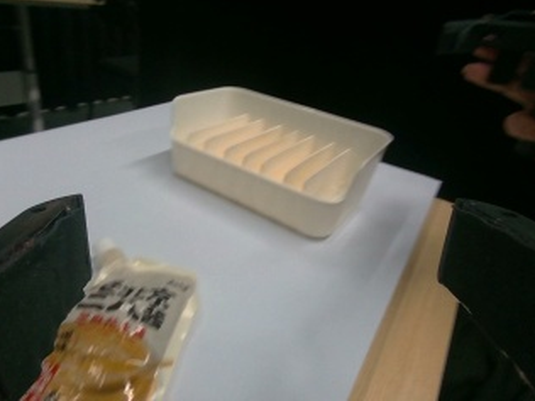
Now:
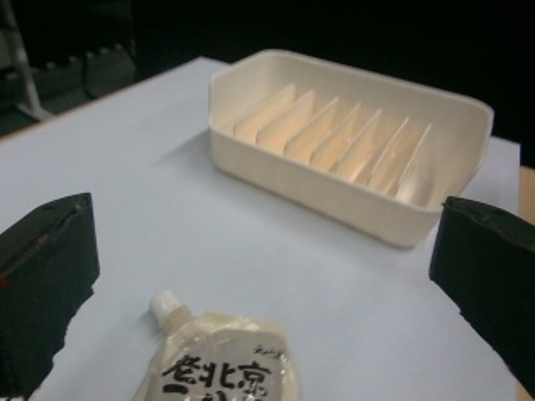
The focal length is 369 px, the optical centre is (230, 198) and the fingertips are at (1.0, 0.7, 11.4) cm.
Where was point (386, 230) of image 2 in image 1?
[300, 222]
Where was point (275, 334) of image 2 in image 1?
[187, 276]
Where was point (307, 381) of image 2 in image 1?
[207, 312]
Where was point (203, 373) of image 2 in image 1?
[121, 291]
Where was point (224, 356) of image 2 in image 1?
[142, 282]
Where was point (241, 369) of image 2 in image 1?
[152, 290]
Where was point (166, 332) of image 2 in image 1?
[101, 265]
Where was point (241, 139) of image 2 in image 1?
[192, 145]
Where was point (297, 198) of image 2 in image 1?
[234, 197]
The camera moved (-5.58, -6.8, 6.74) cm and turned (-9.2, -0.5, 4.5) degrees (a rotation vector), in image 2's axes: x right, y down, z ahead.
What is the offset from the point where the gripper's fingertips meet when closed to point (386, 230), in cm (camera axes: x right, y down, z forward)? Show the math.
Same point in image 1: (300, 222)
Lens distortion: small
With the camera's turn undone = (300, 222) rotated by (9.2, 0.5, -4.5) degrees = (303, 157)
Parallax in x = 303 − 386 = -83 px
Pixels from centre = 303 − 230 = 73 px
Depth = (focal length × move right − pixels from centre × move ahead) / parallax = (369 × (-5.58) − 73 × 6.74) / (-83) = (-2059.02 − 492.02) / (-83) = -2551.04 / (-83) = 30.7 cm
Right of the camera = (x − centre x) × depth / focal length = (386 − 230) × 30.7 / 369 = 13.0 cm
Down from the camera = (y − centre y) × depth / focal length = (230 − 198) × 30.7 / 369 = 2.7 cm
Offset = (right, down, depth) − fingertips = (13.0, 2.7, 30.7) − (1.0, 0.7, 11.4) = (12.0, 2.0, 19.3) cm
Between the fingers? no
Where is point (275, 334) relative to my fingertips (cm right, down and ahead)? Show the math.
Same point in image 1: (187, 276)
Lens distortion: small
With the camera's turn undone = (187, 276) rotated by (9.2, 0.5, -4.5) degrees = (195, 219)
Parallax in y = 219 − 334 = -115 px
Pixels from centre = 219 − 198 = 21 px
Depth = (focal length × move down − pixels from centre × move ahead) / parallax = (369 × (-6.8) − 21 × 6.74) / (-115) = (-2509.2 − 141.54) / (-115) = -2650.74 / (-115) = 23.0 cm
Right of the camera = (x − centre x) × depth / focal length = (275 − 230) × 23.0 / 369 = 2.8 cm
Down from the camera = (y − centre y) × depth / focal length = (334 − 198) × 23.0 / 369 = 8.5 cm
Offset = (right, down, depth) − fingertips = (2.8, 8.5, 23.0) − (1.0, 0.7, 11.4) = (1.8, 7.8, 11.6) cm
Between the fingers? no
